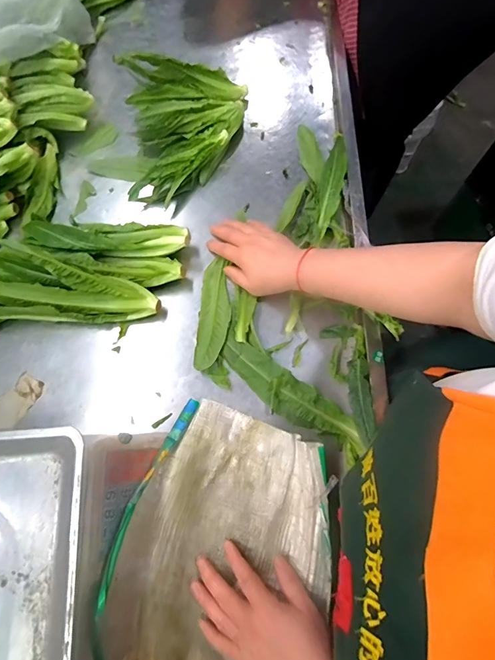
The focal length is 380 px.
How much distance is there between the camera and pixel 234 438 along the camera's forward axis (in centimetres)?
47.2

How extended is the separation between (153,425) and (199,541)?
0.467 ft

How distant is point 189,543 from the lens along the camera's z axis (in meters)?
0.443

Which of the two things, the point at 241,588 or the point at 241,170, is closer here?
the point at 241,588

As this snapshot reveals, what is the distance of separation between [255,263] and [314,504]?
293 mm

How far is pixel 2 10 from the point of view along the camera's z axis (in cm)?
50.1

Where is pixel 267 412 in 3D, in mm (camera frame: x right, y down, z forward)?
(24, 103, 488)

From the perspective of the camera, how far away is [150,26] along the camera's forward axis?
71.0 centimetres

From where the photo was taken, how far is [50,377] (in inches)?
20.12

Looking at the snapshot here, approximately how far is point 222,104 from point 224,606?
68.4 cm

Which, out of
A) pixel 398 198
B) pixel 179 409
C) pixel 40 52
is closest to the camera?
pixel 179 409

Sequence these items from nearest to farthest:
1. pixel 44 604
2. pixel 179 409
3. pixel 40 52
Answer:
pixel 44 604 < pixel 179 409 < pixel 40 52

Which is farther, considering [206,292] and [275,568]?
[206,292]

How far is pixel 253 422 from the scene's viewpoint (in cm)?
48.3

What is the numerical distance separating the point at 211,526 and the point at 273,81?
0.701 metres

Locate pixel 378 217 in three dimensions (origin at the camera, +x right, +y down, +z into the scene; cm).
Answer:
(51.8, -44.9, 150.6)

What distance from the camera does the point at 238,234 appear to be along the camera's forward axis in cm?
52.4

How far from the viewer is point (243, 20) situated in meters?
0.699

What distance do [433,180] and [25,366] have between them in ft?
5.319

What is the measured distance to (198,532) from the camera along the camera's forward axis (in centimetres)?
45.1

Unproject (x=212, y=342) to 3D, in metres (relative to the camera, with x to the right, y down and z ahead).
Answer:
(-0.047, 0.016, 0.503)

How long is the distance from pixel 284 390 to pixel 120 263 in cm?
27.3
